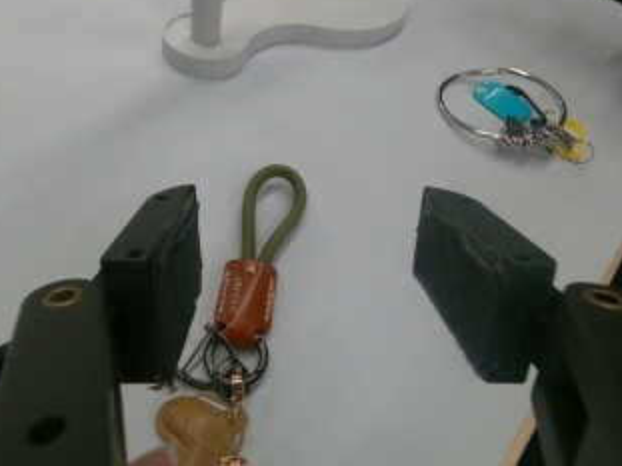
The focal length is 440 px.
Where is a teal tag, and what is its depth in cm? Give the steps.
Position in the image: (505, 103)
Edges: (481, 84), (526, 120)
Span in pixels = sqrt((526 - 481)**2 + (120 - 84)**2) = 58 px
Actual span ~ 4.4 cm
Distance from the camera = focal length * actual span / span in pixels = 440 * 4.4 / 58 = 33.4 cm
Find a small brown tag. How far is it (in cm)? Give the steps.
Position in the image: (249, 287)
Edges: (240, 344), (250, 261)
Span in pixels = sqrt((250 - 240)**2 + (344 - 261)**2) = 84 px
Actual span ~ 3.9 cm
Distance from the camera = focal length * actual span / span in pixels = 440 * 3.9 / 84 = 20.4 cm
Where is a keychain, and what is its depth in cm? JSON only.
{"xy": [201, 421], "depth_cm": 16.9}
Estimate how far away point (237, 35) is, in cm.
30.6
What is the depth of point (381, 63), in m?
0.340
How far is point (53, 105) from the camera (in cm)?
25.6
